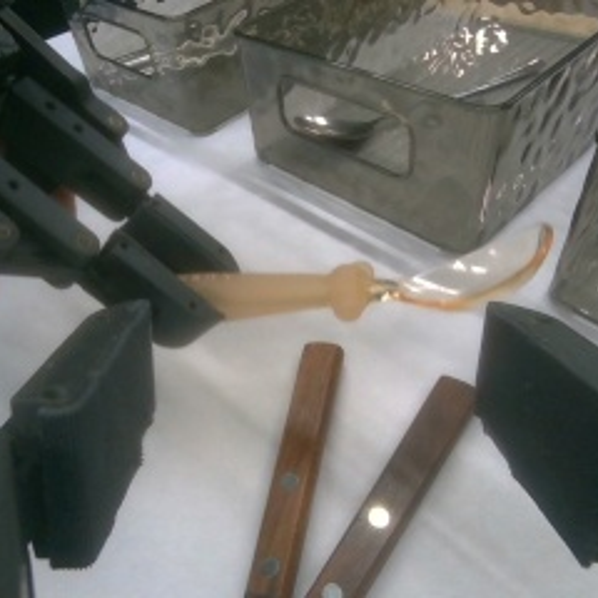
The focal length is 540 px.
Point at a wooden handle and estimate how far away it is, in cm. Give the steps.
Position in the image: (287, 514)
Endpoints: (274, 467), (315, 476)
Apparent span = sqrt((315 - 274)**2 + (476 - 467)**2) = 42 px
Physical span ~ 1.4 cm
Distance = focal length * physical span / apparent span = 540 * 1.4 / 42 = 18.0 cm
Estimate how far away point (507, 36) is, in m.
0.408
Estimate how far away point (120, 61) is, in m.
0.373
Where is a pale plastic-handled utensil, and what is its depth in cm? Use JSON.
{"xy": [489, 272], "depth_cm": 24.5}
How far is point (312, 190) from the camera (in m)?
0.305
